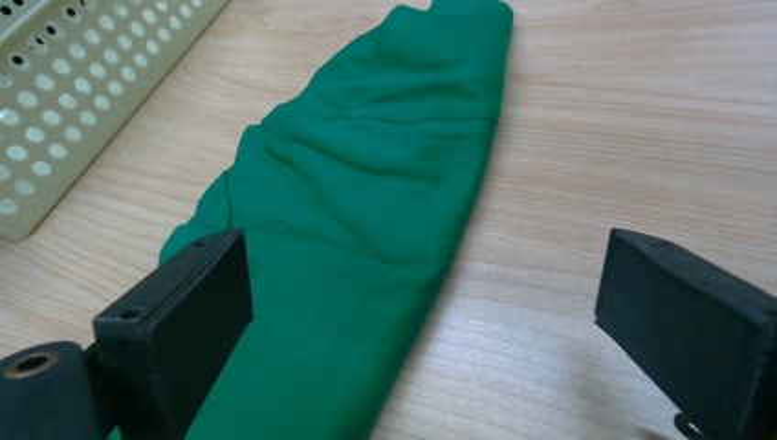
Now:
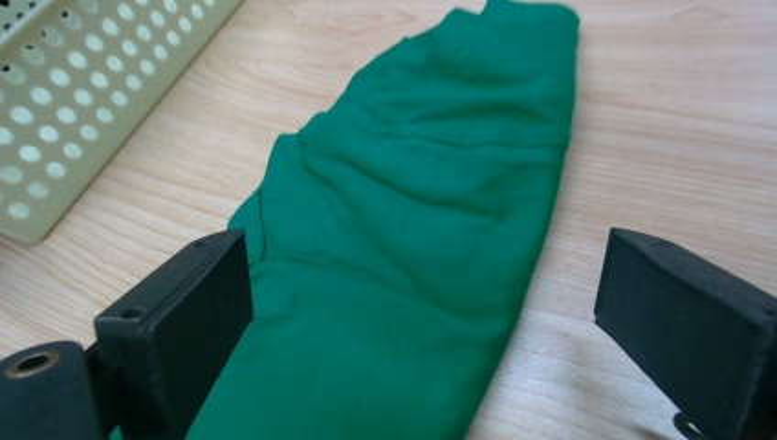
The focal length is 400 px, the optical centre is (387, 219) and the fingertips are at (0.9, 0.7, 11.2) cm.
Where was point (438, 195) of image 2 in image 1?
[381, 165]
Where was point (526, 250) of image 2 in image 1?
[457, 207]
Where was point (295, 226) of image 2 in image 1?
[257, 200]
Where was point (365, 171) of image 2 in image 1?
[318, 149]
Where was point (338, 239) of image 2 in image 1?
[294, 208]
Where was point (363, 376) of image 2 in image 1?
[312, 320]
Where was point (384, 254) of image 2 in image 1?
[334, 219]
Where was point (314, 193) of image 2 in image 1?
[274, 172]
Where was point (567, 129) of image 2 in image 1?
[497, 104]
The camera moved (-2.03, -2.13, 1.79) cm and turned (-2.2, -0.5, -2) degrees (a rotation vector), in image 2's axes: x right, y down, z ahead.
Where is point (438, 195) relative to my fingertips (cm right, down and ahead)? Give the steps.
In image 1: (381, 165)
Lens distortion: small
With the camera's turn undone = (381, 165) rotated by (2.2, 0.5, 2) degrees = (387, 149)
Shift in x = 387 − 438 = -51 px
Pixels from centre = 387 − 387 = 0 px
Depth = (focal length × move right − pixels from centre × move ahead) ÷ shift = (400 × (-2.03) − 0 × 1.79) ÷ (-51) = (-812 − 0) ÷ (-51) = -812 ÷ (-51) = 15.9 cm
Right of the camera = (x − centre x) × depth ÷ focal length = (438 − 387) × 15.9 ÷ 400 = 2.0 cm
Down from the camera = (y − centre y) × depth ÷ focal length = (195 − 219) × 15.9 ÷ 400 = -1.0 cm
From the fingertips = (right, down, depth) − fingertips = (2.0, -1.0, 15.9) − (0.9, 0.7, 11.2) = (1.1, -1.7, 4.7) cm
Between the fingers? no
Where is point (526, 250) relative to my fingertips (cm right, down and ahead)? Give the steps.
In image 1: (457, 207)
Lens distortion: small
With the camera's turn undone = (457, 207) rotated by (2.2, 0.5, 2) degrees = (461, 194)
Shift in x = 461 − 526 = -65 px
Pixels from centre = 461 − 387 = 74 px
Depth = (focal length × move right − pixels from centre × move ahead) ÷ shift = (400 × (-2.03) − 74 × 1.79) ÷ (-65) = (-812 − 132.46) ÷ (-65) = -944.46 ÷ (-65) = 14.5 cm
Right of the camera = (x − centre x) × depth ÷ focal length = (526 − 387) × 14.5 ÷ 400 = 5.0 cm
Down from the camera = (y − centre y) × depth ÷ focal length = (250 − 219) × 14.5 ÷ 400 = 1.1 cm
From the fingertips = (right, down, depth) − fingertips = (5.0, 1.1, 14.5) − (0.9, 0.7, 11.2) = (4.1, 0.4, 3.3) cm
Between the fingers? no
